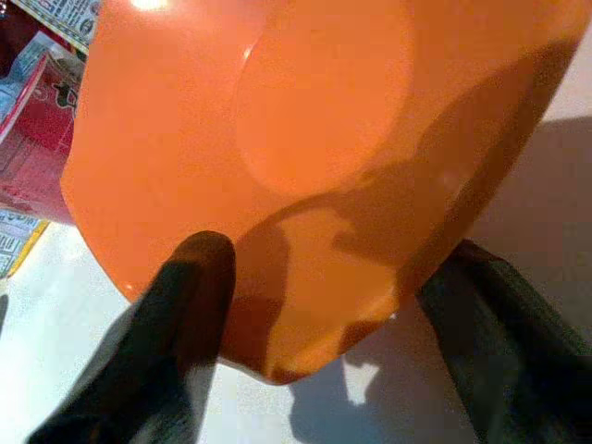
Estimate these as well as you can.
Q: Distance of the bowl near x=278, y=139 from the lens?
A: 148 millimetres
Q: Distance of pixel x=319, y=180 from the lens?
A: 127 millimetres
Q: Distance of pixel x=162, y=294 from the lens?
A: 69 millimetres
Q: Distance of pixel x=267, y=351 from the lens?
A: 79 millimetres
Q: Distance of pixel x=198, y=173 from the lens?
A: 157 millimetres
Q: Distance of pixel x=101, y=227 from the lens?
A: 150 millimetres
